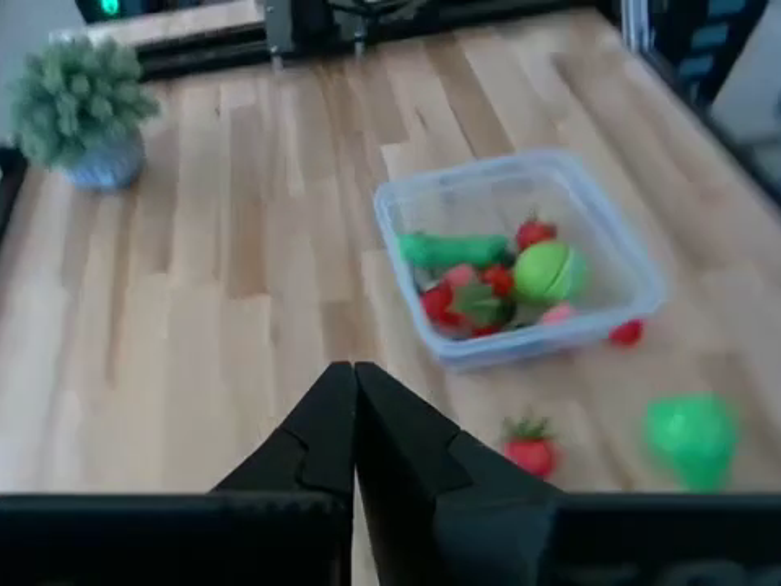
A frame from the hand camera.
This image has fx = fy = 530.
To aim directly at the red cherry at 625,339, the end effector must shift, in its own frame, down.
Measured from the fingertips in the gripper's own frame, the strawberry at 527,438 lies 13.4cm right, 15.4cm down and 20.5cm forward.
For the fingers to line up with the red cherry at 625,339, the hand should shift 22.2cm right.
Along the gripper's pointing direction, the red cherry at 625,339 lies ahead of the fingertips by 26.1cm.
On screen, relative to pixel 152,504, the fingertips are higher.
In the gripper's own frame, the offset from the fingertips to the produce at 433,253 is 8.7cm right, 5.8cm down and 32.5cm forward.
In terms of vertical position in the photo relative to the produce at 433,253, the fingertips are further down.
